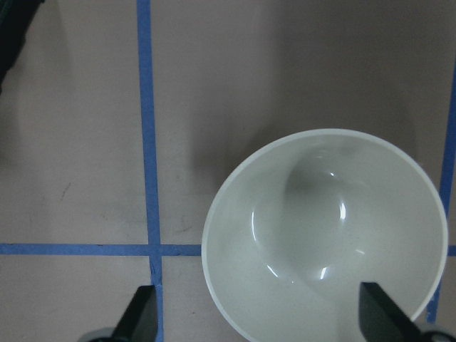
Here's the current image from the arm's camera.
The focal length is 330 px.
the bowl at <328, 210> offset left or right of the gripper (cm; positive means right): +6.7
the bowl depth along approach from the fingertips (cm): 11.1
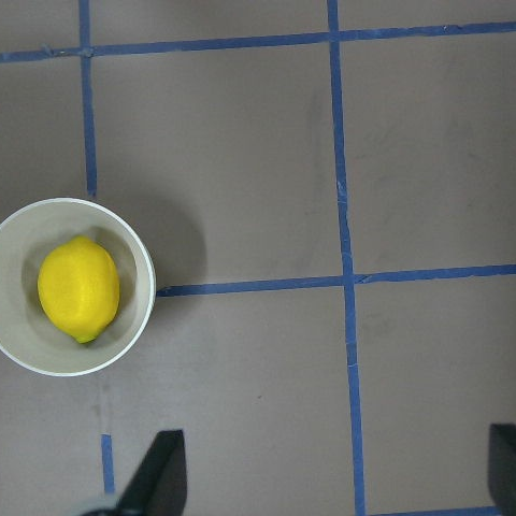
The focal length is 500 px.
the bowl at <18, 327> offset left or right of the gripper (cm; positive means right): -26.0
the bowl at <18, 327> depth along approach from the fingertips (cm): 28.0
